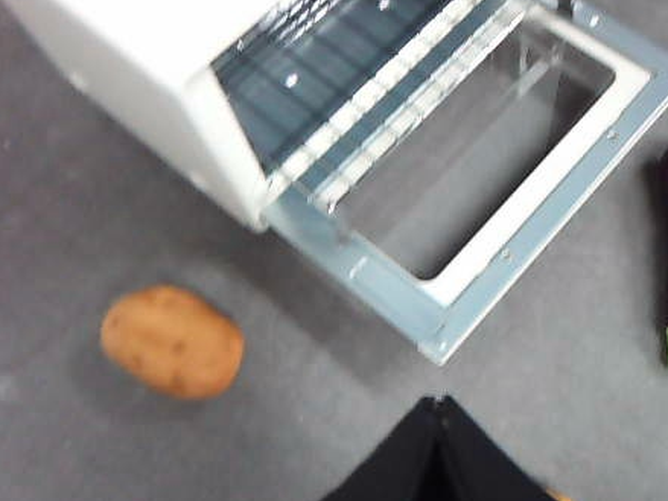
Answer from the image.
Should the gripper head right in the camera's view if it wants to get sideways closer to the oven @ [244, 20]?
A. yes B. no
B

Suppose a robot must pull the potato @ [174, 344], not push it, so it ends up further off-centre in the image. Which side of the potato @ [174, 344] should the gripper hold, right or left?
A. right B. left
B

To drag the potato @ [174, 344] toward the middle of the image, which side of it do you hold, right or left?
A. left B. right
B

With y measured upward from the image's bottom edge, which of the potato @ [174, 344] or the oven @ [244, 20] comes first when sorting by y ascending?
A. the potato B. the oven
A

